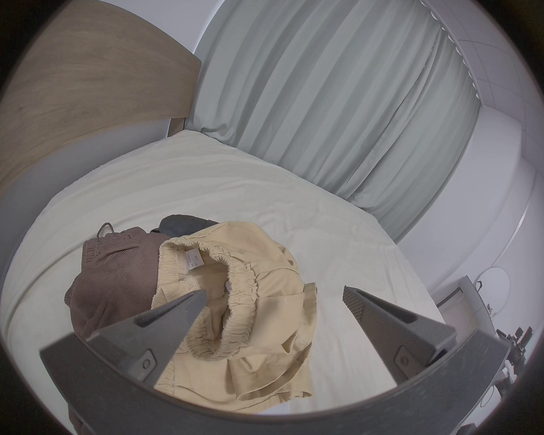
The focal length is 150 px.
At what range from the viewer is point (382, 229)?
1249 mm

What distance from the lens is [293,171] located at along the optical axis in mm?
1152

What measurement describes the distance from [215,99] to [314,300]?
111.7cm

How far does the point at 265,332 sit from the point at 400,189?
184.7cm

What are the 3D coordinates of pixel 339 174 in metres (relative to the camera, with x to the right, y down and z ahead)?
(0.603, -0.385, 1.220)

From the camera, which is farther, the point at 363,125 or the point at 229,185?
the point at 363,125

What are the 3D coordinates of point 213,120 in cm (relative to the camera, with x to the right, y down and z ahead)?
(-38.8, -64.5, 82.7)

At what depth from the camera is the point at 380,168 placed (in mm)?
1135

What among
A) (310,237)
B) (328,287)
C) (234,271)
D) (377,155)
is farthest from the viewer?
(377,155)

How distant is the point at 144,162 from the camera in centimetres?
38.0

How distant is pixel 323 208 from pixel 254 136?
0.704 metres

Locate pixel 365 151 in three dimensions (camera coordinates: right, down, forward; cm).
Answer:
(80.0, -56.4, 105.5)

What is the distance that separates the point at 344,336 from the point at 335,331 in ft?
0.107

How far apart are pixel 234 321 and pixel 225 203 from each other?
372 mm

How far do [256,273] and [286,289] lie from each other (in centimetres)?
3.7

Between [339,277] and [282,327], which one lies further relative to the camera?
[339,277]

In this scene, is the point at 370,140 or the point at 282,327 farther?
the point at 370,140

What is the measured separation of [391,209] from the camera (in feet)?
4.750

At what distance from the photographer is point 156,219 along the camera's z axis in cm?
26.4

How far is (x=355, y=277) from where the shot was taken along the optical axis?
440 millimetres

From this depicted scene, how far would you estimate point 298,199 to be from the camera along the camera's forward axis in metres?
0.733

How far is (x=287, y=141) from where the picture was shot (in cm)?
101.7

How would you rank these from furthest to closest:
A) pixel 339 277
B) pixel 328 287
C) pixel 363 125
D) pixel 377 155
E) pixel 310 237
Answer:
1. pixel 377 155
2. pixel 363 125
3. pixel 310 237
4. pixel 339 277
5. pixel 328 287
